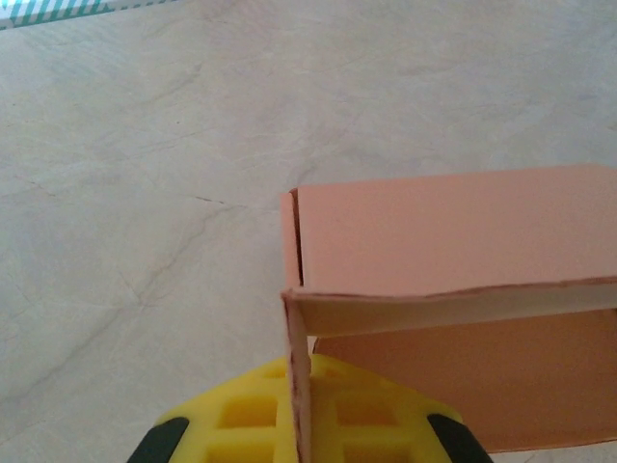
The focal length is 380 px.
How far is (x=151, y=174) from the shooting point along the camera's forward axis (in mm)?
232

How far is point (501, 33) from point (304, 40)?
0.169m

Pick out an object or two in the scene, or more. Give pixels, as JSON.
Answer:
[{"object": "paper box", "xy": [452, 236]}]

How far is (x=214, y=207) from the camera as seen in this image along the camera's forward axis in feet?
0.708

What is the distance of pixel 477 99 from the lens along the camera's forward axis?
0.269 m

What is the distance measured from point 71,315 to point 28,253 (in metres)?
0.051

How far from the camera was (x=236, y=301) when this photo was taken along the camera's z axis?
0.183 m

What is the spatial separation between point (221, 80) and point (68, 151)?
4.63 inches

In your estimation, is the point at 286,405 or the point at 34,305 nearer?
the point at 286,405

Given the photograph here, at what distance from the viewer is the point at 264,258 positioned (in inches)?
7.72

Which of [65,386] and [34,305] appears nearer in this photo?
[65,386]

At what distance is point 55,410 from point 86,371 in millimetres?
17

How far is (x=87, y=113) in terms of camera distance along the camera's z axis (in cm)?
26.7

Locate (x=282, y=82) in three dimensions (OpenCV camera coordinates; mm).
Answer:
(-15, -113, 283)

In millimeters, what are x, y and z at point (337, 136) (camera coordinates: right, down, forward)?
(23, -63, 248)

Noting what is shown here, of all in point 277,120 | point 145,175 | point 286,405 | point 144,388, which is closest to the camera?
point 286,405

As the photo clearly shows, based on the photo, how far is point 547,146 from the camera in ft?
0.791

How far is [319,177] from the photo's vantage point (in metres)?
0.228
